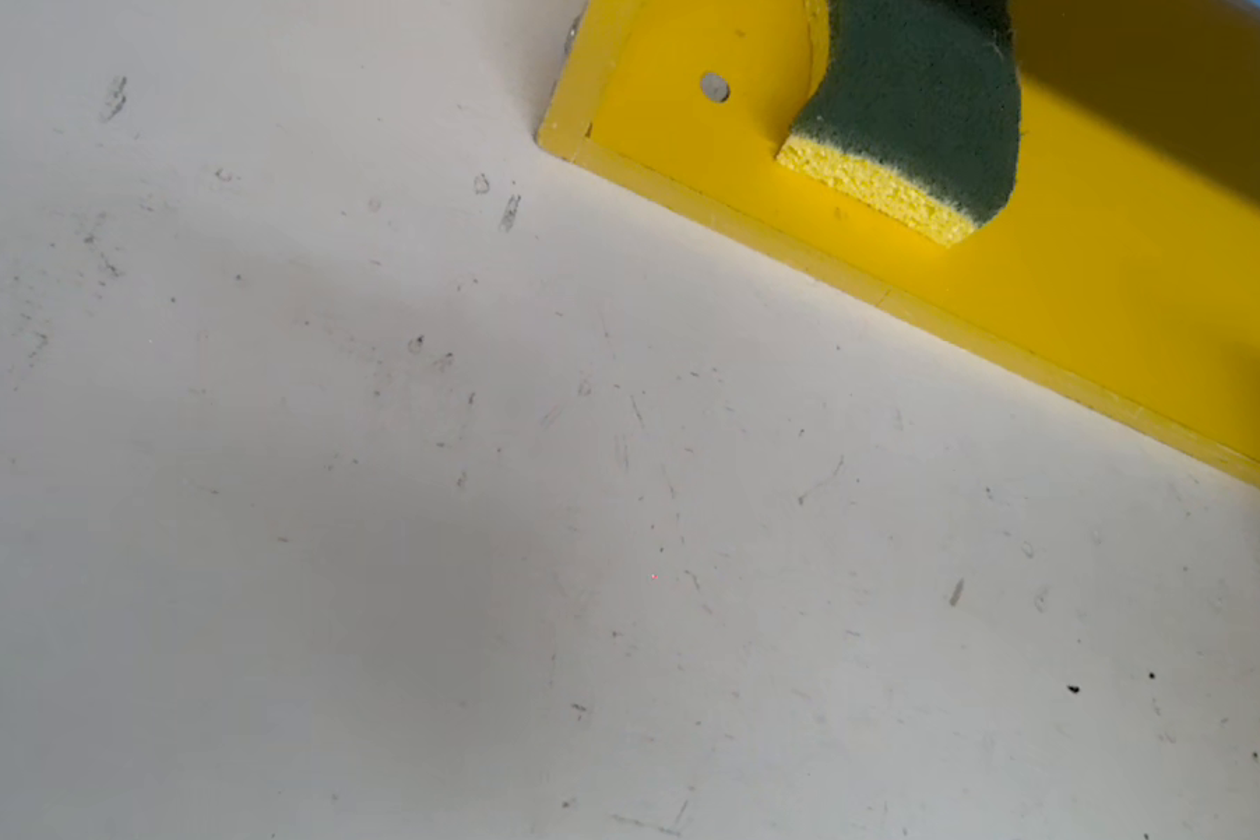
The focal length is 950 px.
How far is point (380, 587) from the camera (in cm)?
21.4
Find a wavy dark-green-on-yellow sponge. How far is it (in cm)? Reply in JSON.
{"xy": [907, 133], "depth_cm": 27.0}
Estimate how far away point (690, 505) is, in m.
0.246
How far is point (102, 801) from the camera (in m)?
0.182
